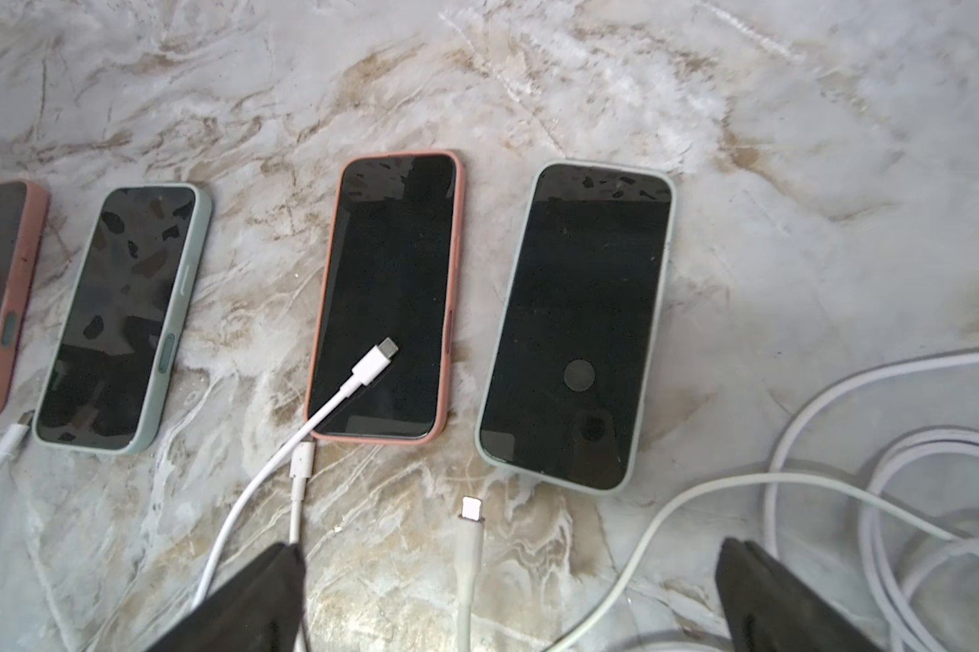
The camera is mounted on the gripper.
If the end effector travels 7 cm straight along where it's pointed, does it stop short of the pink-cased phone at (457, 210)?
Yes
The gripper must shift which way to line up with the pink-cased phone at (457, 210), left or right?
left
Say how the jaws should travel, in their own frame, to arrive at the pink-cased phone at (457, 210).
Left 3.3 cm; up 2.8 cm; forward 17.1 cm
